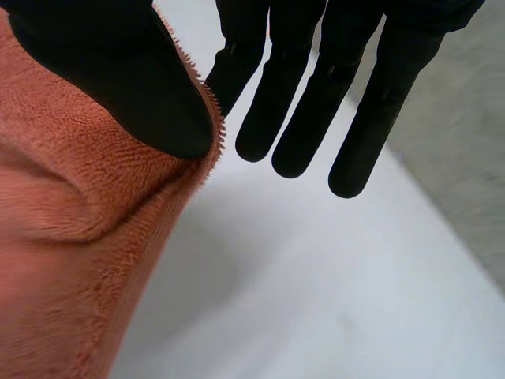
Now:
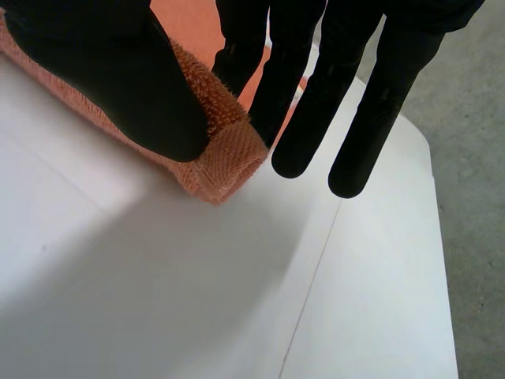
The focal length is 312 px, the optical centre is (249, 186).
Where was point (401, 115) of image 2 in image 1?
[495, 290]
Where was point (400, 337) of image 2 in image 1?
out of view
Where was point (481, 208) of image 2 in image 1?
out of view
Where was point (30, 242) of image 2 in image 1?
out of view
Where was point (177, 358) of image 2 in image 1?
out of view
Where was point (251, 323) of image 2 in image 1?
out of view
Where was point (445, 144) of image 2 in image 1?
out of view
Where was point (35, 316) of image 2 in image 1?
out of view
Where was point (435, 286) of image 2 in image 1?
out of view
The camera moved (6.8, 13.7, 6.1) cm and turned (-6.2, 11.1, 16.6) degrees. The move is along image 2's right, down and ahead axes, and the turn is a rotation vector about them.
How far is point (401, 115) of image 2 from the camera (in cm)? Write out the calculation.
Match in image 1: (495, 290)
Lens distortion: small
Without the rotation = (495, 290) rotated by (6.2, -11.1, -16.6) degrees = (418, 188)
Disparity in y = 188 - 115 = 73 px
Pixels from centre = 188 - 186 = 2 px
Depth = (focal length * move down - pixels from centre * move ahead) / disparity = (312 * 13.7 - 2 * 6.1) / 73 = (4274.4 - 12.2) / 73 = 4262.2 / 73 = 58.4 cm
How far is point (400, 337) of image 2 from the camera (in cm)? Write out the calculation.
Match in image 1: out of view, so can't triangulate
Depth by eye: about 22.1 cm
